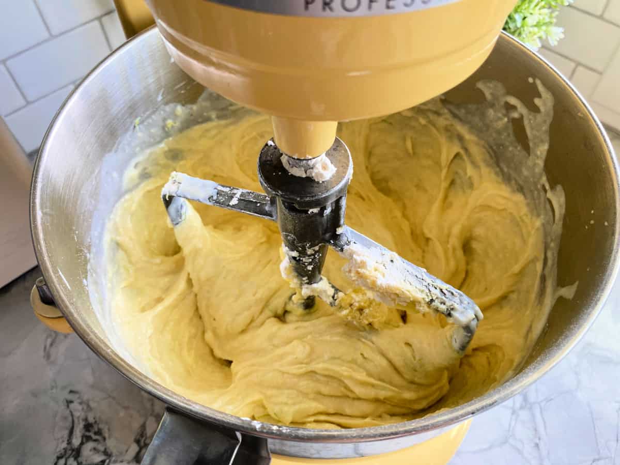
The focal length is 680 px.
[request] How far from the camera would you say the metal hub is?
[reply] about 0.256 m
